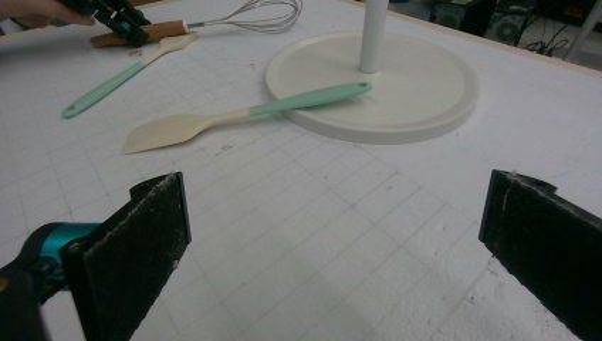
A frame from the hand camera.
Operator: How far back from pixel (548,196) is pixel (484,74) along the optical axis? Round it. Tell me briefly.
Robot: Pixel (484,74) is farther from the camera than pixel (548,196) by 25cm.
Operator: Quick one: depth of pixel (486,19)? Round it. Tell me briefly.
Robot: Pixel (486,19) appears at a camera distance of 146cm.
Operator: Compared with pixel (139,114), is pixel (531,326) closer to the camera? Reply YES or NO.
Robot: YES.
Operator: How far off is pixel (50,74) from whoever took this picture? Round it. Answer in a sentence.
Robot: The distance between the camera and pixel (50,74) comes out to 34cm.
